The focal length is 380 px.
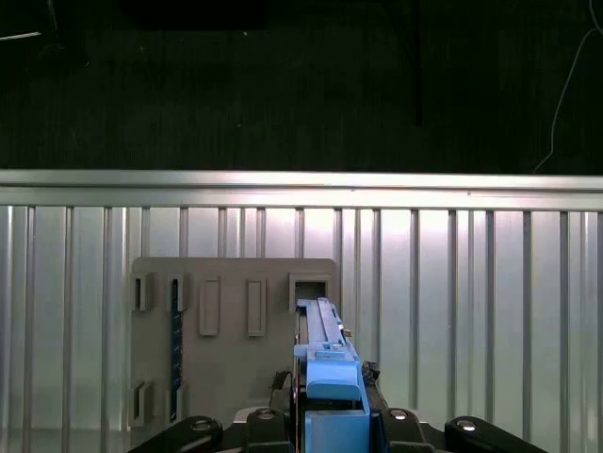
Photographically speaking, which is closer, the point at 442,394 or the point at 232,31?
the point at 442,394

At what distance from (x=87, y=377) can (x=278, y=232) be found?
0.245m

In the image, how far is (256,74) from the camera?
119.7 cm

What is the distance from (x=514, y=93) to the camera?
47.82 inches

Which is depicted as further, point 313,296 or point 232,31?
point 232,31

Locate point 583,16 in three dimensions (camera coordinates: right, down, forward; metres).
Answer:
(0.946, -0.717, 1.236)

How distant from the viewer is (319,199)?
1.266ft

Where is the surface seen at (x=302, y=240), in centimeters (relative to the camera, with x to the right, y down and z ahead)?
(0.3, 0.9, 38.5)

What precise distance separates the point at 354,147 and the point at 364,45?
337 mm

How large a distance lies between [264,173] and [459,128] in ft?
3.362

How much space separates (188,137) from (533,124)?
1122 millimetres

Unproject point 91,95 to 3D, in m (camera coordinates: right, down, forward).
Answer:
(-0.671, -0.437, 1.190)

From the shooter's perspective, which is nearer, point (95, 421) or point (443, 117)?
point (95, 421)

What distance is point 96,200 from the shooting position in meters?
0.382

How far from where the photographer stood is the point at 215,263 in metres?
0.374

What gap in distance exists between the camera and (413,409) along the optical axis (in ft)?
1.250

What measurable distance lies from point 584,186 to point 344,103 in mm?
902

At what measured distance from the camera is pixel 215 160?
1.187 meters

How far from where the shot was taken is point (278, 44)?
1202 millimetres

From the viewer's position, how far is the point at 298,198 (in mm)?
385

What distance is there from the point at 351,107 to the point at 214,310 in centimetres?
99.0
